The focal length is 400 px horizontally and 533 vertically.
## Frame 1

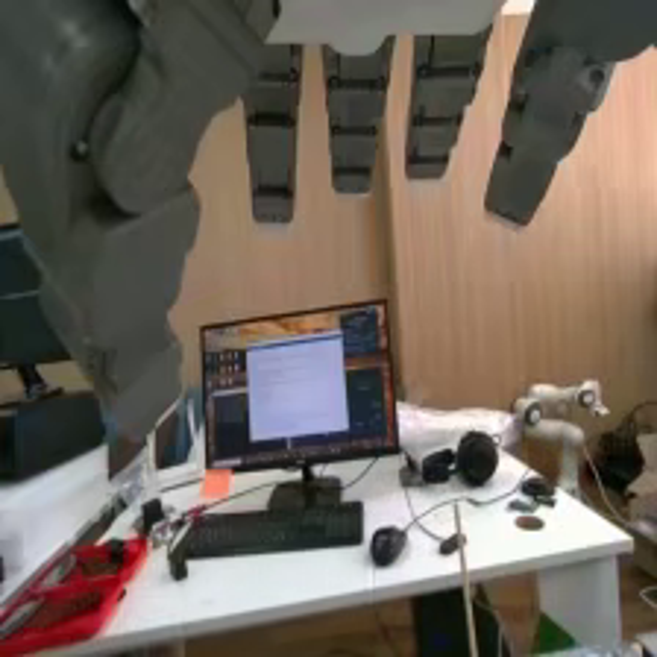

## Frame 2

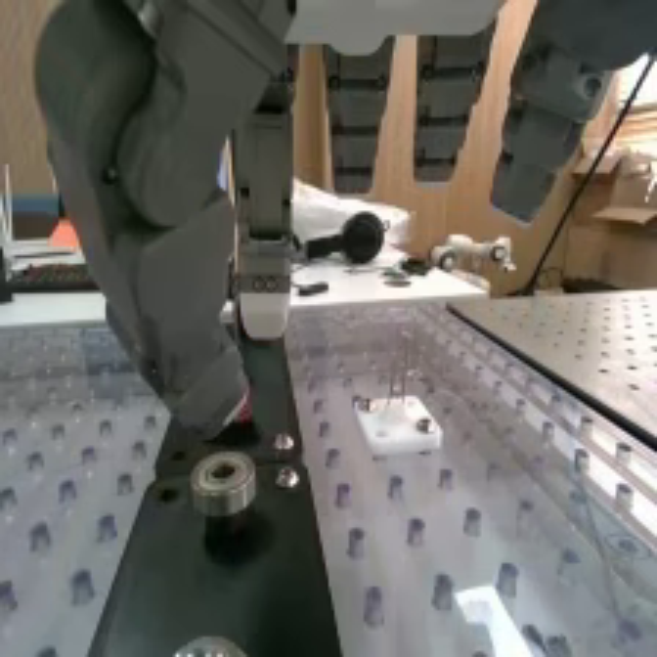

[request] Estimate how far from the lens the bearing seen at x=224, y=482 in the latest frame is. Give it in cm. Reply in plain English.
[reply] I'd estimate 14 cm.
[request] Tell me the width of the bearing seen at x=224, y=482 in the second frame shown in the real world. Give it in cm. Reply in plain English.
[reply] The bearing seen at x=224, y=482 in the second frame shown: about 2 cm.
